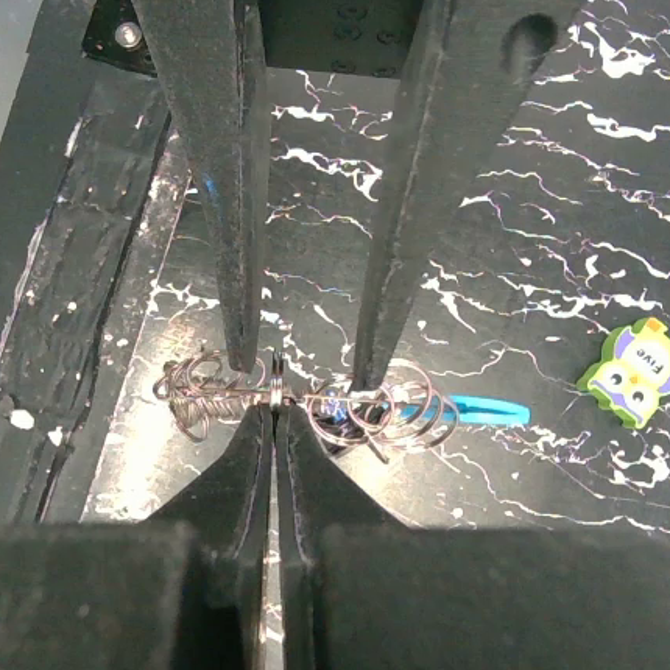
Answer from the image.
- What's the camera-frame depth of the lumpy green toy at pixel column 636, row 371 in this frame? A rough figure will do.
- The distance from the camera to the lumpy green toy at pixel column 636, row 371 is 42 cm.
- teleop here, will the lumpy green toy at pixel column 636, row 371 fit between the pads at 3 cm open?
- No
